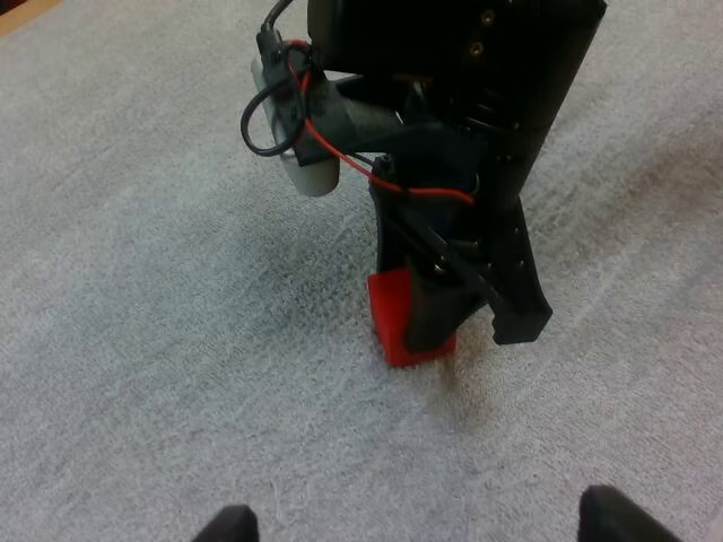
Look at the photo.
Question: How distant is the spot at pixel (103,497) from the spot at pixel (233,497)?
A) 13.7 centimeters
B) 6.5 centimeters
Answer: B

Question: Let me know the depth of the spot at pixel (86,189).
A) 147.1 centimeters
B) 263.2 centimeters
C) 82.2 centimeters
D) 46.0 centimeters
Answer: D

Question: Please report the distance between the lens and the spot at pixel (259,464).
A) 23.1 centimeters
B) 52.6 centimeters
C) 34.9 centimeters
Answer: C

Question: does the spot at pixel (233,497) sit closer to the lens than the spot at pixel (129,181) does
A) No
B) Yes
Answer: B

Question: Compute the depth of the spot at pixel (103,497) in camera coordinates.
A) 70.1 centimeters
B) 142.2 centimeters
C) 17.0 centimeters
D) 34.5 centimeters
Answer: D

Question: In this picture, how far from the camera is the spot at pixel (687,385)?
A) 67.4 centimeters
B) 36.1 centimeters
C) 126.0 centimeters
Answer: B

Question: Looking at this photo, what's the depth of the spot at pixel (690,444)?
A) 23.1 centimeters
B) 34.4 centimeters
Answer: B

